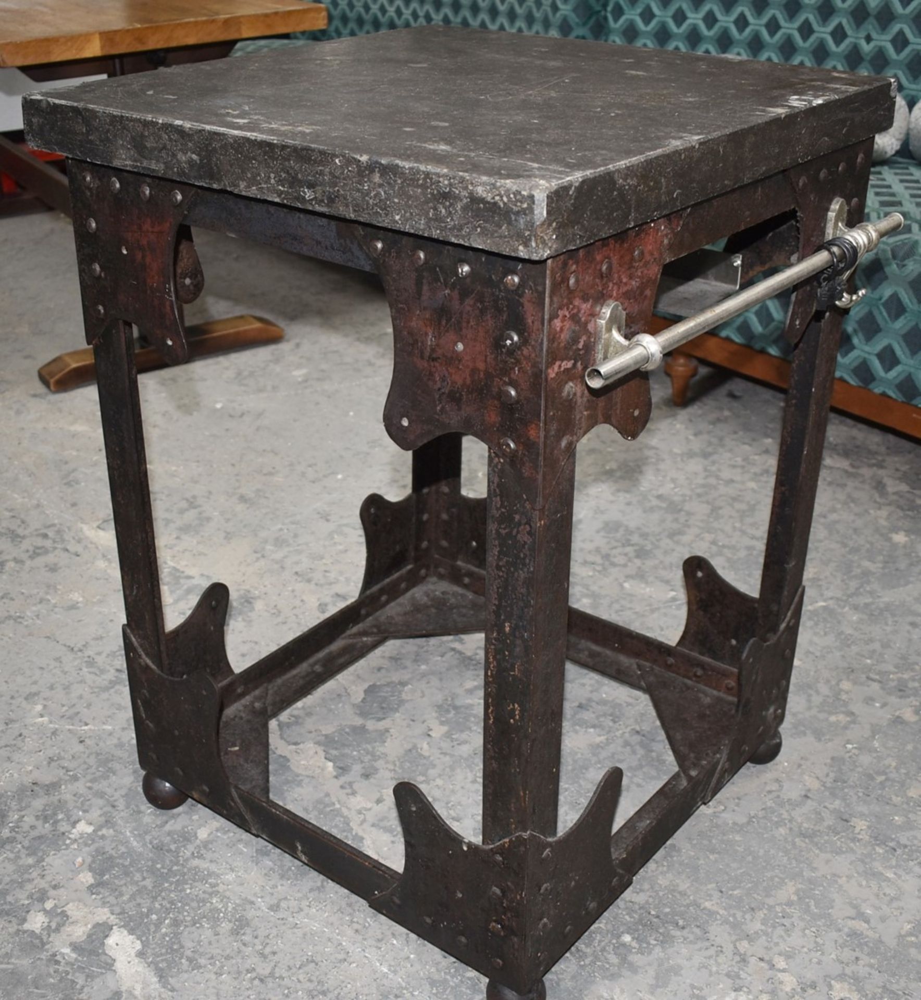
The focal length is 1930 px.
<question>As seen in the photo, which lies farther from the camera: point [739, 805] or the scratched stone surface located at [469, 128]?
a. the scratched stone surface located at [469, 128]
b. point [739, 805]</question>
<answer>b</answer>
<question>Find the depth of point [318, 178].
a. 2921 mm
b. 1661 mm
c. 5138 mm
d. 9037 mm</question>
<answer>b</answer>
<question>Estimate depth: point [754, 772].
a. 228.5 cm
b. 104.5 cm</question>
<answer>a</answer>
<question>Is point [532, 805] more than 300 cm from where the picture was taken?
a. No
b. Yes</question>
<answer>a</answer>
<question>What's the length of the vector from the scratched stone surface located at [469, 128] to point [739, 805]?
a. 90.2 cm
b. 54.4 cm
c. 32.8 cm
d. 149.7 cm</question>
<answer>a</answer>
